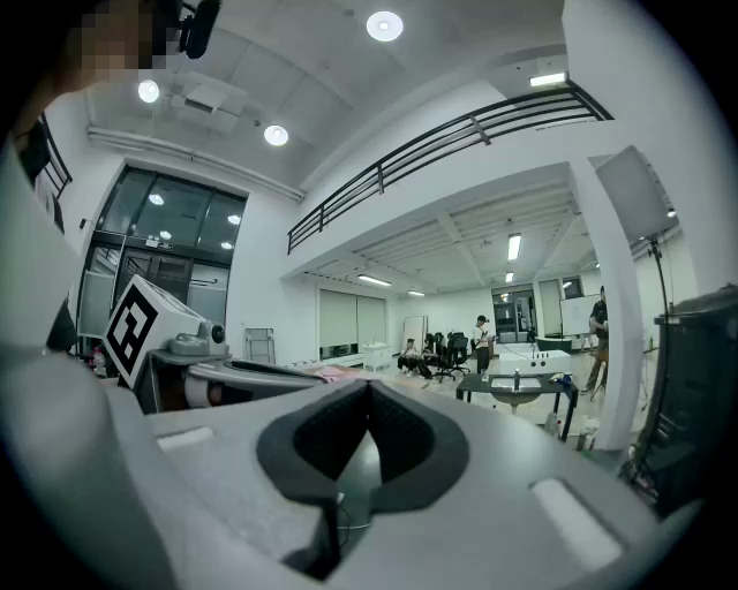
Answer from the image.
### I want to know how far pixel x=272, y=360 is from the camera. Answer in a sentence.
From the lens, pixel x=272, y=360 is about 3.61 m away.

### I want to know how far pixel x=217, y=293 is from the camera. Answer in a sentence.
From the lens, pixel x=217, y=293 is about 3.19 m away.

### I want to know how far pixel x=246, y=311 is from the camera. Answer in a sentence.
From the lens, pixel x=246, y=311 is about 3.44 m away.

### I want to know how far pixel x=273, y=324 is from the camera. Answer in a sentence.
From the lens, pixel x=273, y=324 is about 3.89 m away.

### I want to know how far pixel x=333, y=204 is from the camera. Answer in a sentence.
From the lens, pixel x=333, y=204 is about 3.07 m away.

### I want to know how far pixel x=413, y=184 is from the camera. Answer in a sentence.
From the lens, pixel x=413, y=184 is about 1.82 m away.

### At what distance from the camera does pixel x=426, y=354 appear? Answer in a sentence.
Relative to the camera, pixel x=426, y=354 sits at a depth of 4.15 m.

